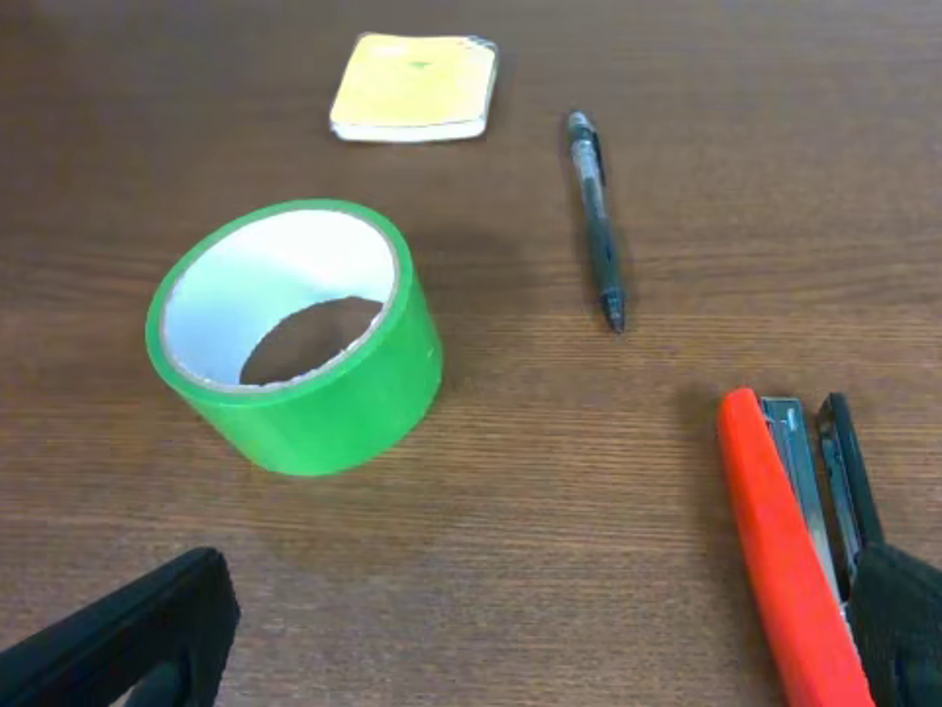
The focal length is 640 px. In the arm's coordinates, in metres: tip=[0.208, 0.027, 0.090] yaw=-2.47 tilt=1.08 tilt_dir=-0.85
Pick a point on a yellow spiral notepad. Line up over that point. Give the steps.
Yellow spiral notepad: pixel (417, 85)
Spot straight below the gripper: (577, 687)
Error right in the picture ~ -0.081 m
Error up in the picture ~ 0.292 m
Picture right, in the arm's axes = (cos(yaw), sin(yaw)) = (cos(-2.47), sin(-2.47)) = (-0.783, -0.622)
Picture up, in the arm's axes = (-sin(yaw), cos(yaw)) = (0.622, -0.783)
Move = error right * picture right + error up * picture up = -0.081 * (-0.783, -0.622) + 0.292 * (0.622, -0.783) = (0.245, -0.178) m
Goal = tip + move = (0.208, 0.027) + (0.245, -0.178) = (0.453, -0.151) m
Distance to move = sqrt(0.245**2 + (-0.178)**2) = 0.303 m
Lined up before the move (within 0.02 m)? 0.303 >= 0.02, so no
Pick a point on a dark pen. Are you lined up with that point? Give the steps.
Dark pen: pixel (581, 136)
Spot straight below the gripper: (577, 687)
Error right in the picture ~ 0.008 m
Error up in the picture ~ 0.244 m
Picture right, in the arm's axes = (cos(yaw), sin(yaw)) = (cos(-2.47), sin(-2.47)) = (-0.783, -0.622)
Picture up, in the arm's axes = (-sin(yaw), cos(yaw)) = (0.622, -0.783)
Move = error right * picture right + error up * picture up = 0.008 * (-0.783, -0.622) + 0.244 * (0.622, -0.783) = (0.146, -0.196) m
Goal = tip + move = (0.208, 0.027) + (0.146, -0.196) = (0.354, -0.169) m
Distance to move = sqrt(0.146**2 + (-0.196)**2) = 0.244 m
Lined up (within 0.02 m)? 0.244 >= 0.02, so no
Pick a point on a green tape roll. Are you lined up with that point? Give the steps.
Green tape roll: pixel (311, 252)
Spot straight below the gripper: (577, 687)
Error right in the picture ~ -0.099 m
Error up in the picture ~ 0.146 m
Picture right, in the arm's axes = (cos(yaw), sin(yaw)) = (cos(-2.47), sin(-2.47)) = (-0.783, -0.622)
Picture up, in the arm's axes = (-sin(yaw), cos(yaw)) = (0.622, -0.783)
Move = error right * picture right + error up * picture up = -0.099 * (-0.783, -0.622) + 0.146 * (0.622, -0.783) = (0.168, -0.053) m
Goal = tip + move = (0.208, 0.027) + (0.168, -0.053) = (0.376, -0.026) m
Distance to move = sqrt(0.168**2 + (-0.053)**2) = 0.176 m
Lined up (within 0.02 m)? 0.176 >= 0.02, so no
